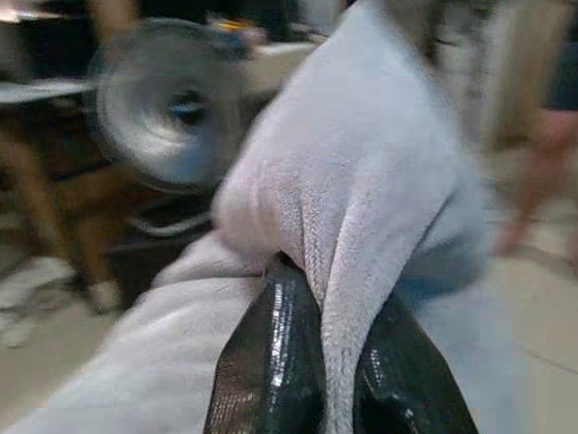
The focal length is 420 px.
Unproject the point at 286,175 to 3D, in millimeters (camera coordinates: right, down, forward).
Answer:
(0, -8, 88)

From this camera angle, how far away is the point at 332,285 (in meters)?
0.069

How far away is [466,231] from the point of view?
100 mm

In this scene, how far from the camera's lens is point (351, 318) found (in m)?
0.067

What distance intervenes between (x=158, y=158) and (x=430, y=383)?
3.429 feet

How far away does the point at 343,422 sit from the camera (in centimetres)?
6.1

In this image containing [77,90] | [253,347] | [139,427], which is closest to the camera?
[253,347]

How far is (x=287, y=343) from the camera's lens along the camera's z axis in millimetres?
62

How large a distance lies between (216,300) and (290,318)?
0.061 metres

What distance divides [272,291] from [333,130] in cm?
4.2

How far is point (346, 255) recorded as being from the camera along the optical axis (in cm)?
7.2

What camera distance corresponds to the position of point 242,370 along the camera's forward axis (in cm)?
6.1

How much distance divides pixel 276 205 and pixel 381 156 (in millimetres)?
24

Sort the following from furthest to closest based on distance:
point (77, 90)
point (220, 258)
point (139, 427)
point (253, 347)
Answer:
point (77, 90)
point (220, 258)
point (139, 427)
point (253, 347)

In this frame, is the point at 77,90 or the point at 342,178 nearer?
the point at 342,178

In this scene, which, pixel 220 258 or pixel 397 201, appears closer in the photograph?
pixel 397 201

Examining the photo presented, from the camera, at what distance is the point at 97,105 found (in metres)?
0.966

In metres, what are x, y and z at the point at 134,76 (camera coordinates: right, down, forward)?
(-0.365, -0.331, 0.997)

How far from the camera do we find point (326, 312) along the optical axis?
0.068 meters

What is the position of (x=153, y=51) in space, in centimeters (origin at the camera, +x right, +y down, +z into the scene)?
(-32.3, -39.3, 100.7)
